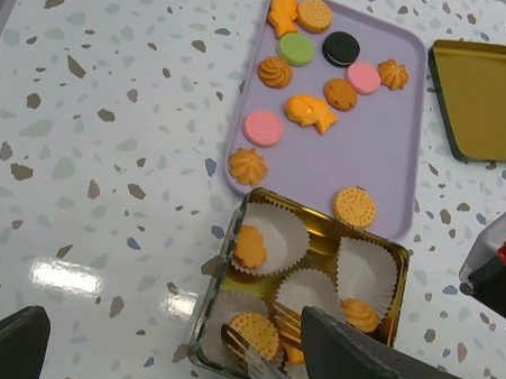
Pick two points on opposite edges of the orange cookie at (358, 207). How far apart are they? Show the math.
Physical size ≈ 4.9 cm
Opposite edges: (335, 196), (375, 216)
Apparent size = √((375 - 335)² + (216 - 196)²) = 45 px
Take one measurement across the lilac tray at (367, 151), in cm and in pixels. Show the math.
Physical size ≈ 22.2 cm
Opposite edges: (246, 83), (419, 138)
Apparent size = √((419 - 246)² + (138 - 83)²) = 182 px
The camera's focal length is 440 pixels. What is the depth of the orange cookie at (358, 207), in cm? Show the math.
Depth = focal length · physical size / apparent size = 440 · 4.9 / 45 = 47.9 cm
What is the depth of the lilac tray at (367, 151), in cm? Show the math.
Depth = focal length · physical size / apparent size = 440 · 22.2 / 182 = 53.7 cm
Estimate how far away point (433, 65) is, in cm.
57.0
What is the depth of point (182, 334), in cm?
41.0
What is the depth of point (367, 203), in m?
0.476
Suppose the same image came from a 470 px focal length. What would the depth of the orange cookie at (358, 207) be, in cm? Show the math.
Depth = focal length · physical size / apparent size = 470 · 4.9 / 45 = 51.2 cm
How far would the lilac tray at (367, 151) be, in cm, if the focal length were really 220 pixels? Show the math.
Depth = focal length · physical size / apparent size = 220 · 22.2 / 182 = 26.8 cm
